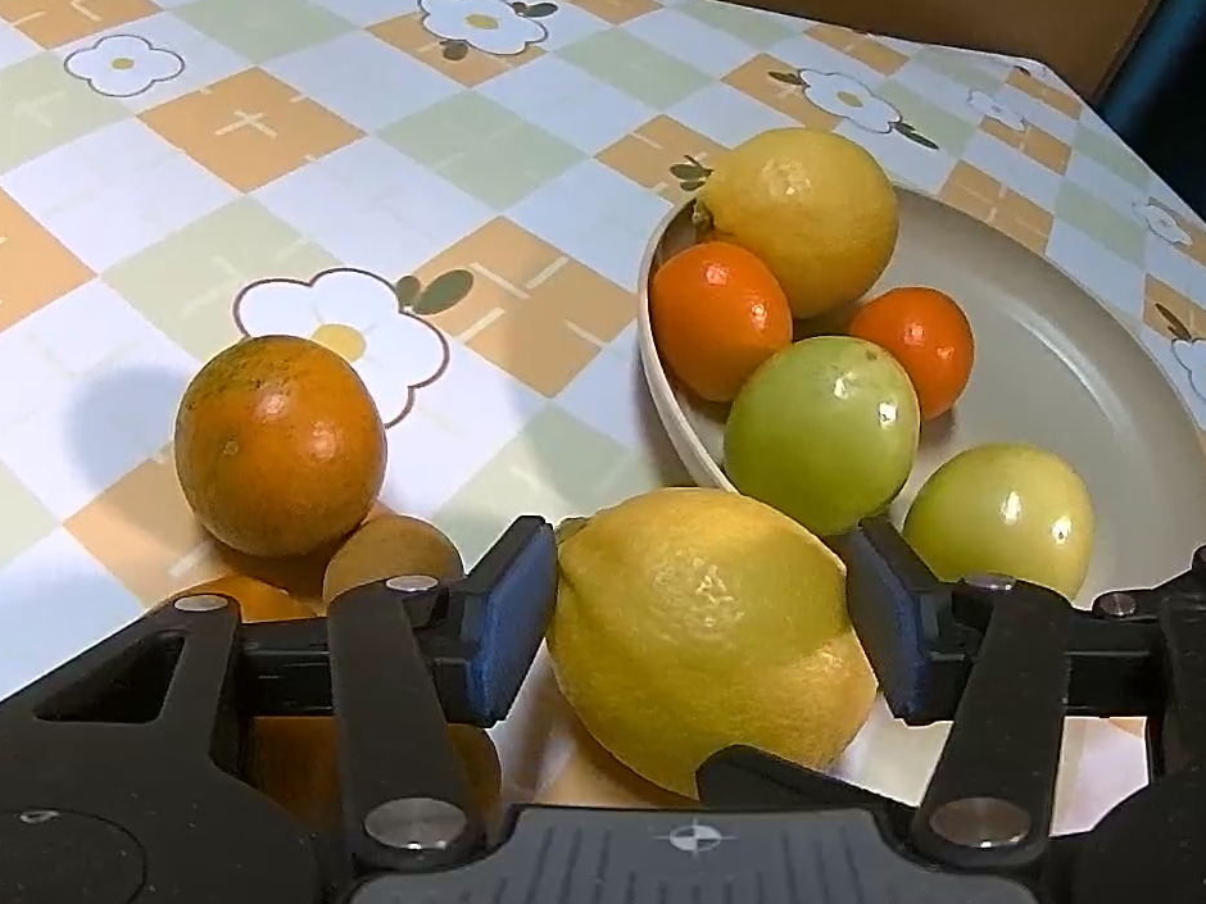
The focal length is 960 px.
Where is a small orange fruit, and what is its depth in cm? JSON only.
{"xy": [915, 323], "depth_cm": 25.8}
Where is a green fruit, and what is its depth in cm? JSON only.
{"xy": [823, 428], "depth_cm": 21.1}
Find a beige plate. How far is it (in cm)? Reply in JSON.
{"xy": [1065, 381], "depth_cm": 31.9}
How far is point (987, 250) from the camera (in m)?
0.340
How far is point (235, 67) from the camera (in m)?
0.299
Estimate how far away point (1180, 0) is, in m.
0.618
